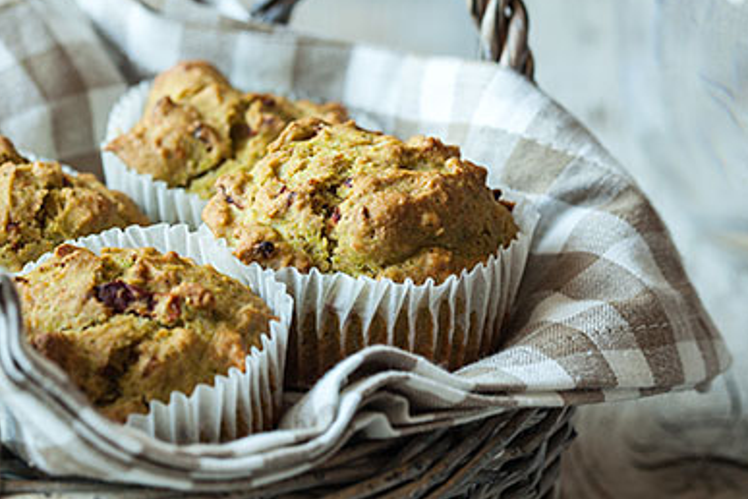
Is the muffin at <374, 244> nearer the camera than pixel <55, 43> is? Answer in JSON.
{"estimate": true}
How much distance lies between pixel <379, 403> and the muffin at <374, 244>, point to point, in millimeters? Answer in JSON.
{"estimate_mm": 54}
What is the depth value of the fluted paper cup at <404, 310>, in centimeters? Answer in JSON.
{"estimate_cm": 44.9}
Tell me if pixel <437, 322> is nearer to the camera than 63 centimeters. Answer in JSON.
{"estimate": true}
